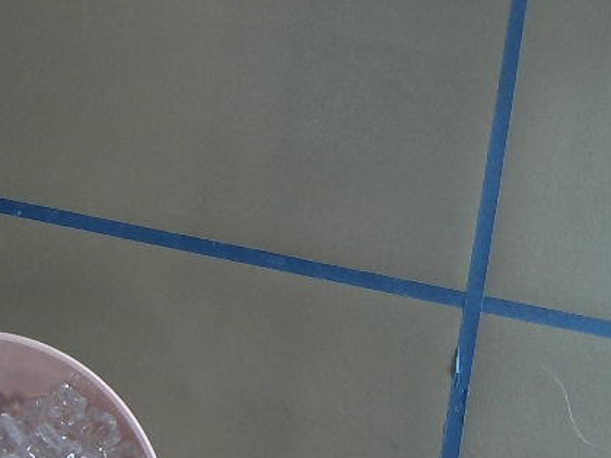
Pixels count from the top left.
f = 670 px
Q: distance camera the spot at (x=334, y=365)
I need it in centimeters. Just the number.
A: 40.3
Q: I need to know: is the spot at (x=357, y=280) over 80 cm from the camera? Reply YES or NO.
A: NO
Q: I want to know how far the spot at (x=585, y=277) is from the camera. I need it in centimeters. Just the number.
A: 42.1
Q: Tell me how far it is between the spot at (x=401, y=102) and the spot at (x=585, y=277). I need it in centimeters. Just the number.
A: 15.6
Q: I'd like the distance from the camera to the spot at (x=213, y=425). I need it in centimeters. Just the number.
A: 39.1
